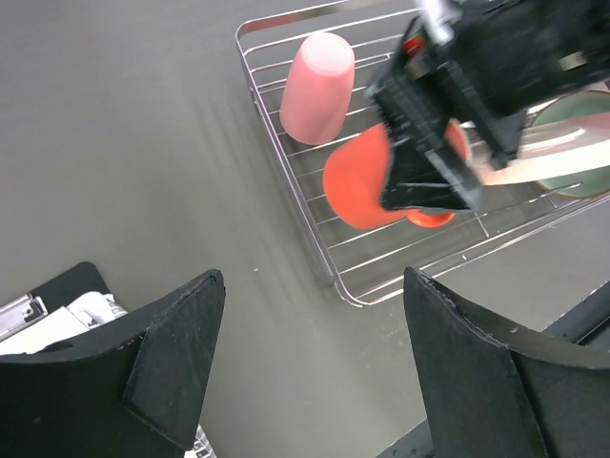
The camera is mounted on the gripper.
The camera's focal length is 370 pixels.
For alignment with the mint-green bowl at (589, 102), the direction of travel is right.
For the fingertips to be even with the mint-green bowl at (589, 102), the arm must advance 28.2 centimetres.
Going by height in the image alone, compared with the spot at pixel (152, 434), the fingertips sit higher.
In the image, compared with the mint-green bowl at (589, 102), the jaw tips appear lower.
